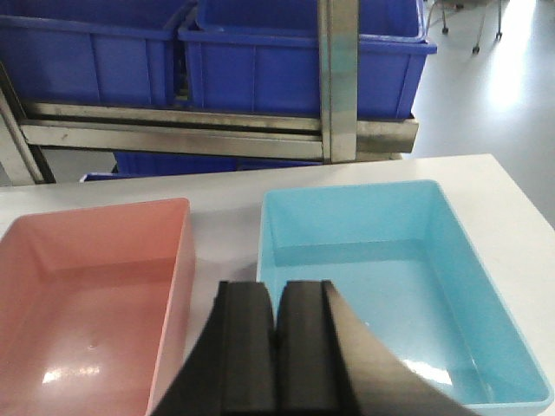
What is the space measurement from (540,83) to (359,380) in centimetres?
324.7

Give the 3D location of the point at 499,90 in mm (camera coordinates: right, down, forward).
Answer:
(1417, -657, 2745)

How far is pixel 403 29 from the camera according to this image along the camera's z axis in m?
0.807

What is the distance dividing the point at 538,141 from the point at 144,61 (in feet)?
6.989

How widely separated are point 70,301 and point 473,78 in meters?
3.015

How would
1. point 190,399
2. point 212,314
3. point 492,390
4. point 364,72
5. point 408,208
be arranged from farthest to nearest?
1. point 364,72
2. point 408,208
3. point 492,390
4. point 212,314
5. point 190,399

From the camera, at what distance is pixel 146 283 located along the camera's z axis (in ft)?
1.918

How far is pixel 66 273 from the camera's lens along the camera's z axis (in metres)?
0.615

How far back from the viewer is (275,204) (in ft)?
1.924

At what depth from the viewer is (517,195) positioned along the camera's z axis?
679mm

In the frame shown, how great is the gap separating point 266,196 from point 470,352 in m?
0.298

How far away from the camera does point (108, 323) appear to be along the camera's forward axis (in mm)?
537

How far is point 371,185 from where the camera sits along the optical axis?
0.567m

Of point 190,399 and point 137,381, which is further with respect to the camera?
point 137,381

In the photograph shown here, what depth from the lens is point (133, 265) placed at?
616mm

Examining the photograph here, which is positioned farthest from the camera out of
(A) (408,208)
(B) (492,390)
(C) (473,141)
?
(C) (473,141)

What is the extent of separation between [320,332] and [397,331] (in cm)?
44.6

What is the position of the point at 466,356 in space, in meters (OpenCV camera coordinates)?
(0.203, 0.174, 0.463)

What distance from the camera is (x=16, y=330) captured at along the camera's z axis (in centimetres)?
53.7

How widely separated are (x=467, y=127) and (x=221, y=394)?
2595 millimetres

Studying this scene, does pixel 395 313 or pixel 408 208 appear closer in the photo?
pixel 395 313

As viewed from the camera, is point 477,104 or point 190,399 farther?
point 477,104

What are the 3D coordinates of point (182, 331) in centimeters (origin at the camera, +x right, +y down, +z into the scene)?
(-10.8, 15.8, 49.4)
